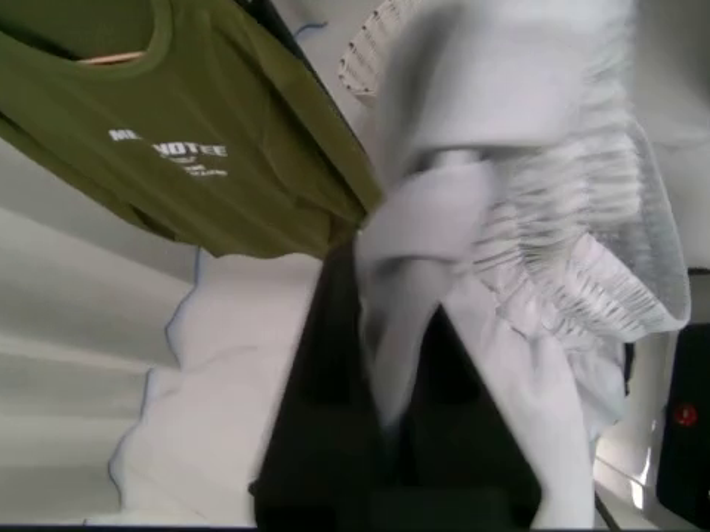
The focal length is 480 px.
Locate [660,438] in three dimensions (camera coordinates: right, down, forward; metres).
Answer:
(0.444, 0.252, 0.716)

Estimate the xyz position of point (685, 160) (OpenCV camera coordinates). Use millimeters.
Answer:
(701, -225, 1049)

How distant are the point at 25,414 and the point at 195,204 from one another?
2.848 feet

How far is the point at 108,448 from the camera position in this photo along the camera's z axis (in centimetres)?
134.4

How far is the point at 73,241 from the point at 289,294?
558mm

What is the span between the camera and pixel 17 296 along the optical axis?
98.9 centimetres

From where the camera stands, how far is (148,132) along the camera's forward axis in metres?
0.48

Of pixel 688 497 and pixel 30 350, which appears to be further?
pixel 30 350

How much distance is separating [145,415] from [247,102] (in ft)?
3.99

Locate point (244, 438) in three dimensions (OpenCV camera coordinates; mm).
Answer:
(-292, 457, 1245)

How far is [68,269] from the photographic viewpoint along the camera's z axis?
108.8 centimetres

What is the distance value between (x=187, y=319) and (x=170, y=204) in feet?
3.03

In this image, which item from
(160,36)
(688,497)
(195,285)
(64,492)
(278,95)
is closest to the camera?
(160,36)

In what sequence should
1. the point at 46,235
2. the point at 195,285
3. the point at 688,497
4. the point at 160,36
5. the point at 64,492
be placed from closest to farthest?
the point at 160,36 → the point at 688,497 → the point at 46,235 → the point at 64,492 → the point at 195,285

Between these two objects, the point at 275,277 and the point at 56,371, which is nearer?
the point at 56,371

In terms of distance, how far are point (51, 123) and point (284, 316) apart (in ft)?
3.00

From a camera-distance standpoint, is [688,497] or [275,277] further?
[275,277]

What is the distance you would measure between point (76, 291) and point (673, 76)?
58.79 inches

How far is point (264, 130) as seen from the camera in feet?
1.65

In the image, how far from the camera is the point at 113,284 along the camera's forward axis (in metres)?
1.21

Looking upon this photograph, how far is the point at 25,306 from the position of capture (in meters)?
1.00

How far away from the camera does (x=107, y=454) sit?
1.35m

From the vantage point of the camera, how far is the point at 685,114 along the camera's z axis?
3.553 ft
